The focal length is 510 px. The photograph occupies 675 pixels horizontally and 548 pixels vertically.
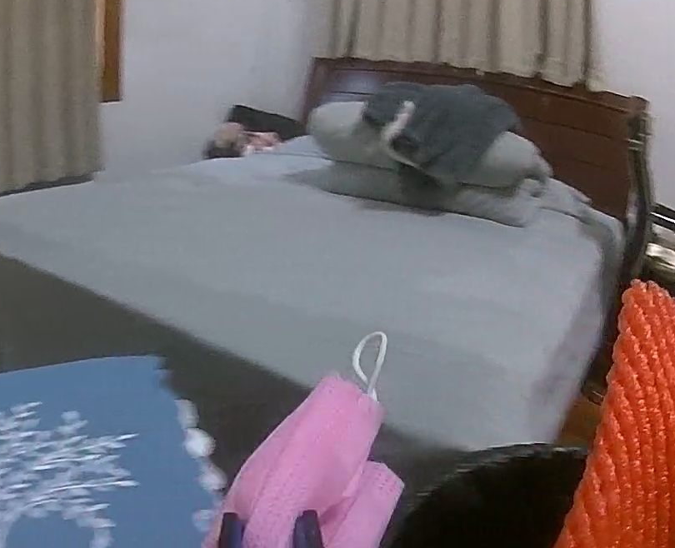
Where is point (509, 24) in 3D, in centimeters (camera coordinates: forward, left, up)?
(214.4, -83.4, 122.6)

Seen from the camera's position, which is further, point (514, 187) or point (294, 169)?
point (294, 169)

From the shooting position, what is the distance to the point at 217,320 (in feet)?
2.30

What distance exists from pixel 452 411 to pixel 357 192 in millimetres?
1243

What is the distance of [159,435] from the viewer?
1.157 ft

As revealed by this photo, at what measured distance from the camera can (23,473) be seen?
288mm

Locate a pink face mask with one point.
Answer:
[310,470]

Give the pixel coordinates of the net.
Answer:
(652, 487)

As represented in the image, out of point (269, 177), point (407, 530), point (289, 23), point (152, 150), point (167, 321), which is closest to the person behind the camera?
point (407, 530)

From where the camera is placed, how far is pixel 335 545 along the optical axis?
0.397ft

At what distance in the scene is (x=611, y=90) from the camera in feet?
6.70

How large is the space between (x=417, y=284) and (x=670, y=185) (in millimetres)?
1896

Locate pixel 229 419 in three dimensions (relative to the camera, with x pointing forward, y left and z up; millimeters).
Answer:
(663, 146, -196)

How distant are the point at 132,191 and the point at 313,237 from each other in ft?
2.43

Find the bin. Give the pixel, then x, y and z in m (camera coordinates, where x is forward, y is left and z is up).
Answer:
[477,537], at (0.316, -0.104, -0.179)

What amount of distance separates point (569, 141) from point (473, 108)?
0.96 m

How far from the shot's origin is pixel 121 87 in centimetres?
235.1

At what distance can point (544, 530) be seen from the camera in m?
0.35

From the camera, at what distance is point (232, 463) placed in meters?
0.68

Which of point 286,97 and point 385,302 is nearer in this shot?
point 385,302

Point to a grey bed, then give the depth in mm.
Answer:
(310, 262), 917 mm
